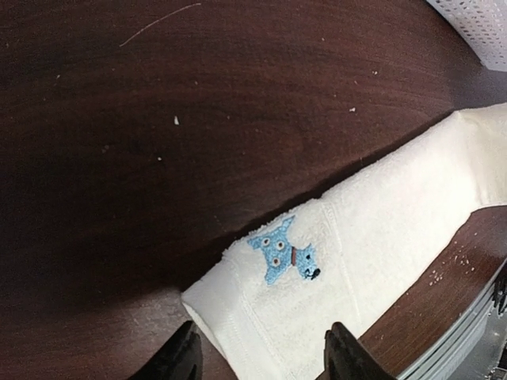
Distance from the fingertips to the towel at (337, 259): 9 centimeters.
